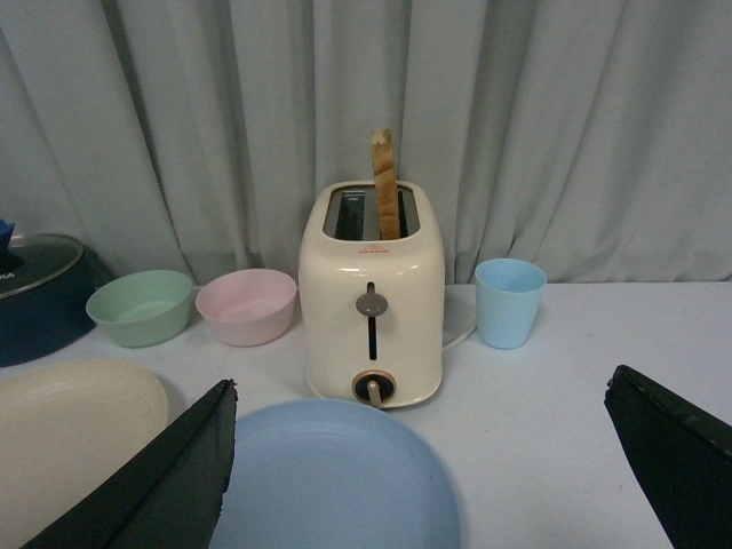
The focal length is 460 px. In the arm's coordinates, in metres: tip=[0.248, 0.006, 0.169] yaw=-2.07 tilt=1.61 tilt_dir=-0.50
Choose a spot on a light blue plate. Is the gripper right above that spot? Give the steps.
Light blue plate: pixel (333, 482)
Where the gripper would land: below the picture
Gap right in the picture ≈ -0.042 m
Gap up in the picture ≈ 0.169 m
Picture right, in the arm's axes = (cos(yaw), sin(yaw)) = (cos(-2.07), sin(-2.07)) = (-0.479, -0.878)
Picture up, in the arm's axes = (-sin(yaw), cos(yaw)) = (0.878, -0.479)
Move = gap right * picture right + gap up * picture up = -0.042 * (-0.479, -0.878) + 0.169 * (0.878, -0.479) = (0.169, -0.044) m
New position = tip + move = (0.248, 0.006) + (0.169, -0.044) = (0.417, -0.038) m
Length of the move = sqrt(0.169^2 + (-0.044)^2) = 0.175 m
Lined up (within 0.02 m)? 0.175 >= 0.02, so no
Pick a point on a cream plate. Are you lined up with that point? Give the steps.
Cream plate: pixel (69, 439)
Where the gripper would land: below the picture
Gap right in the picture ≈ -0.287 m
Gap up in the picture ≈ 0.217 m
Picture right, in the arm's axes = (cos(yaw), sin(yaw)) = (cos(-2.07), sin(-2.07)) = (-0.479, -0.878)
Picture up, in the arm's axes = (-sin(yaw), cos(yaw)) = (0.878, -0.479)
Move = gap right * picture right + gap up * picture up = -0.287 * (-0.479, -0.878) + 0.217 * (0.878, -0.479) = (0.328, 0.148) m
New position = tip + move = (0.248, 0.006) + (0.328, 0.148) = (0.576, 0.154) m
Length of the move = sqrt(0.328^2 + 0.148^2) = 0.360 m
Lined up (within 0.02 m)? 0.360 >= 0.02, so no
